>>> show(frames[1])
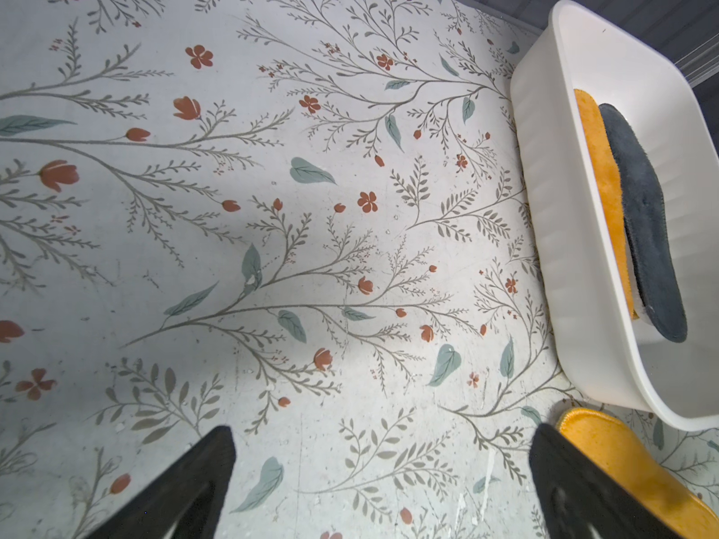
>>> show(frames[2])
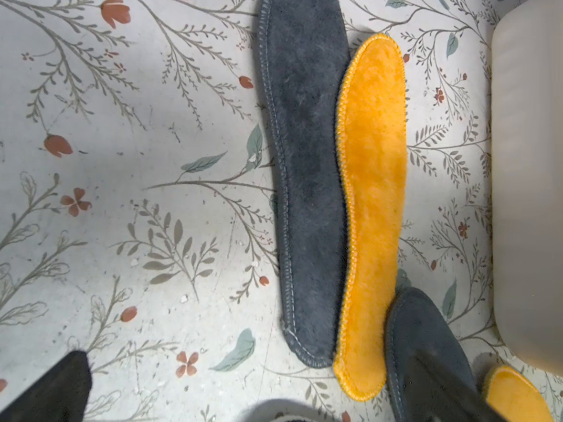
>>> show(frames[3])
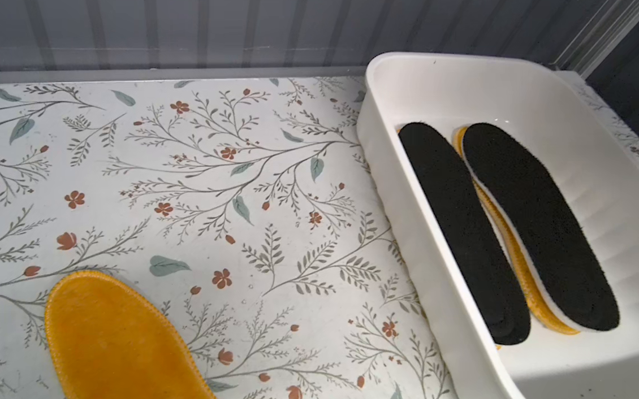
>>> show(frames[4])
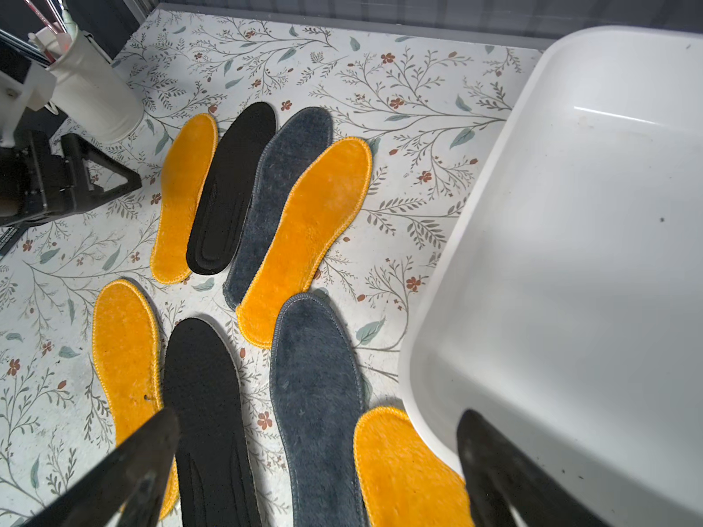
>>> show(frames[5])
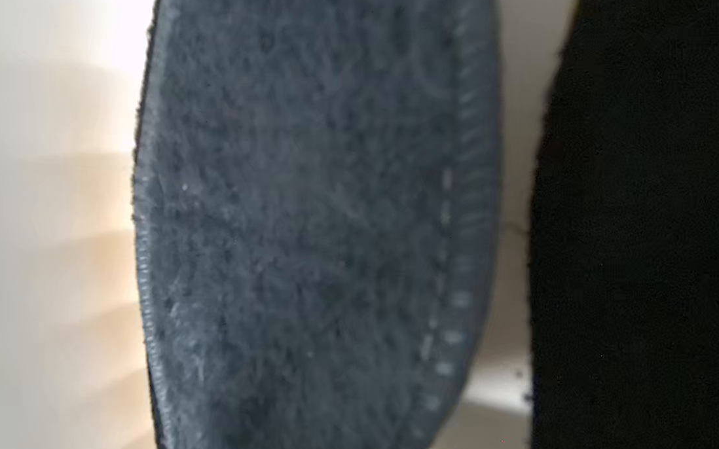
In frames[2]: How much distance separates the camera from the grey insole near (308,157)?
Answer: Looking through the camera, the grey insole near (308,157) is about 206mm away.
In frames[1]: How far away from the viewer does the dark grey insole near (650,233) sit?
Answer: The camera's distance to the dark grey insole near (650,233) comes out to 291mm.
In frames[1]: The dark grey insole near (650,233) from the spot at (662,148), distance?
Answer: The spot at (662,148) lies at a distance from the dark grey insole near (650,233) of about 136mm.
